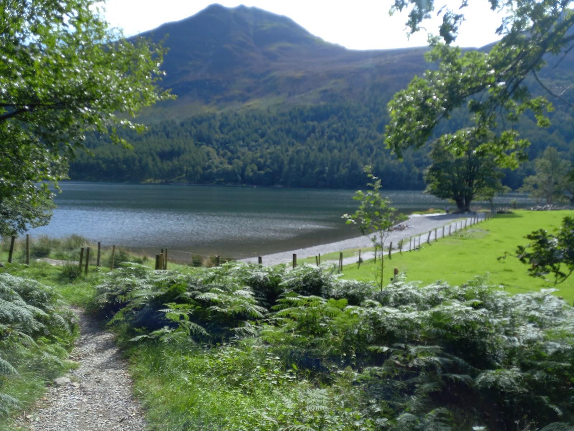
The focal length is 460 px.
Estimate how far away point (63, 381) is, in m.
6.230
